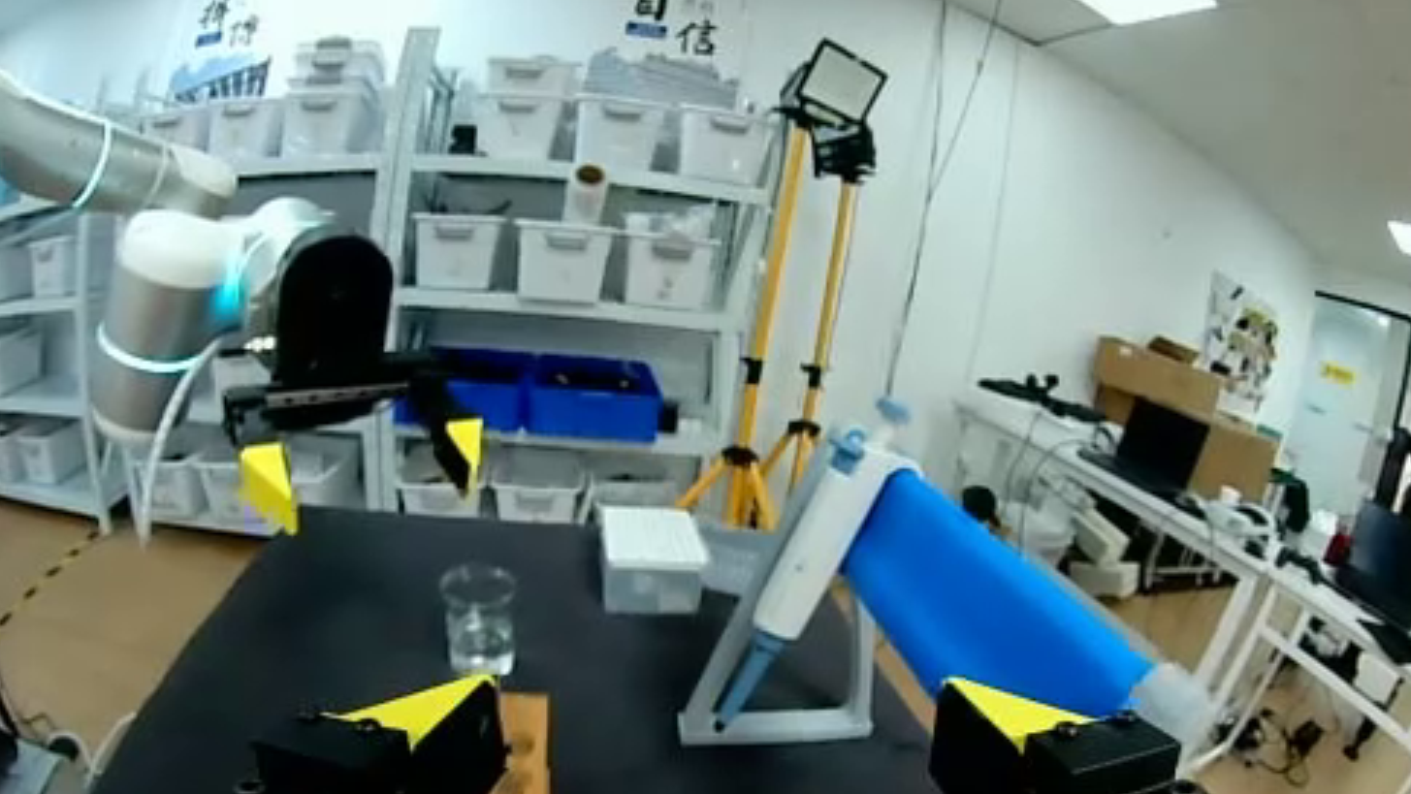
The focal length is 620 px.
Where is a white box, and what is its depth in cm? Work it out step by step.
Pixel: (656, 554)
Opposite edges: (600, 561), (711, 561)
Size in pixels = 711 - 600 = 111 px
Physical size ≈ 11.3 cm
Distance = focal length · physical size / size in pixels = 620 · 11.3 / 111 = 63.1 cm
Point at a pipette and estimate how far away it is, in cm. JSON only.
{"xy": [804, 548], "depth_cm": 32.5}
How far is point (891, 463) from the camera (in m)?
0.315
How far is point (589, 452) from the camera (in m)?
2.267
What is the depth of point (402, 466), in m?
1.905
